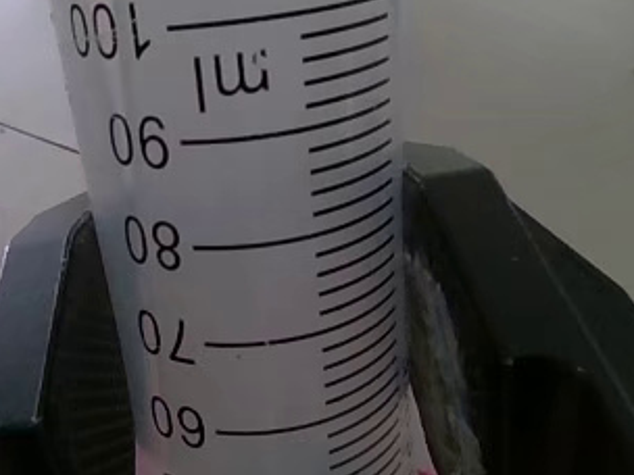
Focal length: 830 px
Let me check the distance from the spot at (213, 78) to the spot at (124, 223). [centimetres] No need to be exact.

Around 2 centimeters

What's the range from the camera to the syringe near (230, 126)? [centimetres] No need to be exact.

Around 7 centimeters

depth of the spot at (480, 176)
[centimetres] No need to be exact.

Around 8 centimeters

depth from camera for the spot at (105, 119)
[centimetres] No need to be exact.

Around 7 centimeters

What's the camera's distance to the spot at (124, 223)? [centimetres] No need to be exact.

Around 8 centimeters

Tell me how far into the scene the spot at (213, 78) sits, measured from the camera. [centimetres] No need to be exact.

Around 7 centimeters

